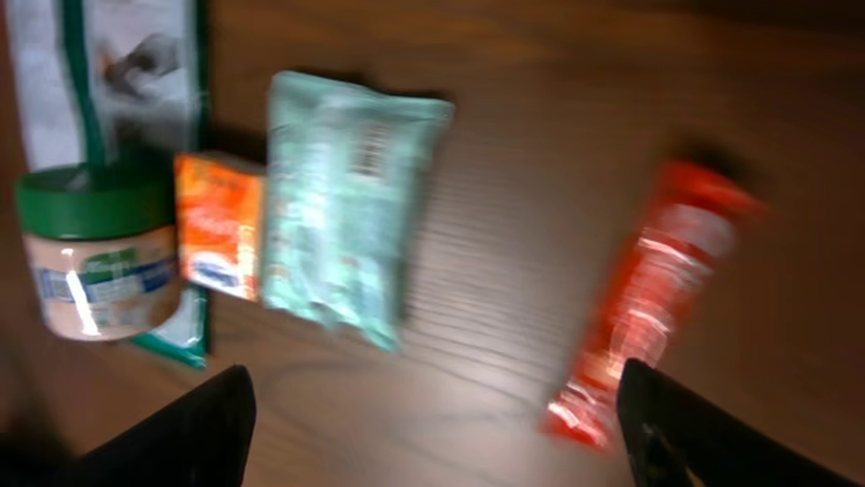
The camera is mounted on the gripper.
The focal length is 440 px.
<question>OK, so which way does the blue-green packet near (x=353, y=137) need to be slid to line up with the gripper, left or right in this view?</question>
<answer>right</answer>
<question>so is the red packet near (x=700, y=204) within 0.3m of the fingertips in a straight line or what? True or false?</question>
<answer>True.</answer>
